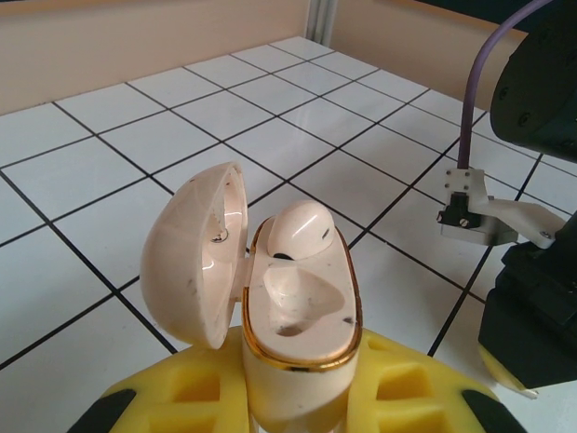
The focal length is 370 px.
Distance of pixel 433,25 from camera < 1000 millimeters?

yes

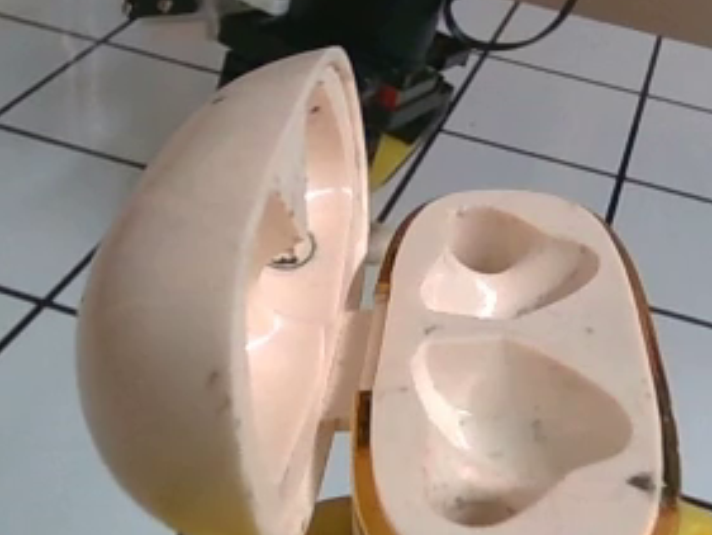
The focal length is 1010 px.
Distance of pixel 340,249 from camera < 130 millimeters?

yes

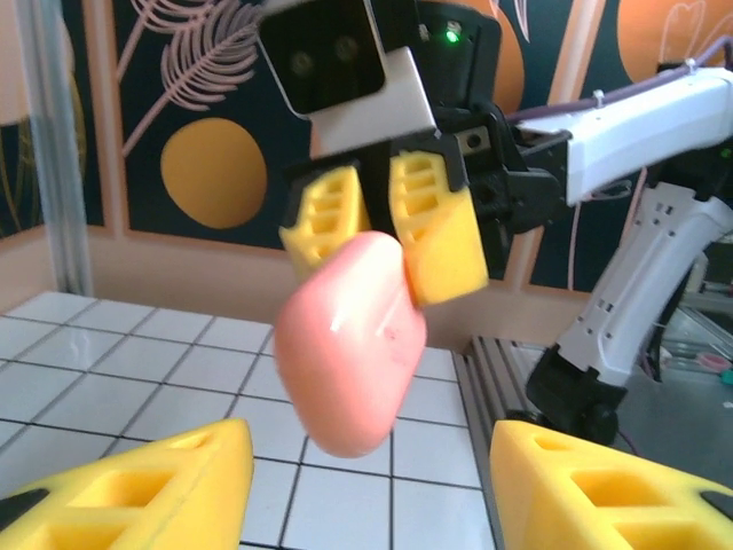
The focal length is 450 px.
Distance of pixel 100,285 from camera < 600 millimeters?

no

